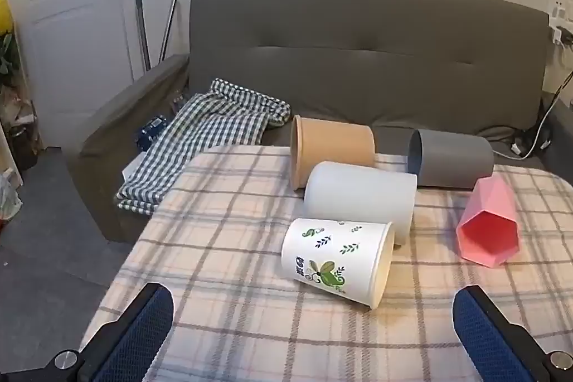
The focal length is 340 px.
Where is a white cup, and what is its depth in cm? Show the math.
Location: (361, 202)
Edge pixels: (306, 187), (413, 211)
Span in pixels = √((413 − 306)² + (211 − 187)²) = 110 px
Real span ≈ 10.0 cm
Distance = focal length × real span ÷ span in pixels = 340 × 10.0 ÷ 110 = 30.9 cm
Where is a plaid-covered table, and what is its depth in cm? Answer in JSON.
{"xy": [325, 366], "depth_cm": 23.1}
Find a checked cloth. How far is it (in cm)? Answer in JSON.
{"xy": [208, 132], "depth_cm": 84.3}
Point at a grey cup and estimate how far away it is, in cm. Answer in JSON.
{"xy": [453, 160], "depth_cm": 38.3}
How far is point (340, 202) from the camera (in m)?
0.310
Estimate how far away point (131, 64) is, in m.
1.212
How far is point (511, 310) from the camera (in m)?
0.265
